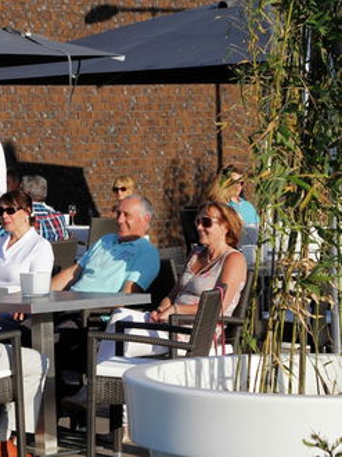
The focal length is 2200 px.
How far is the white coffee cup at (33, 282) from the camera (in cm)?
1064.3
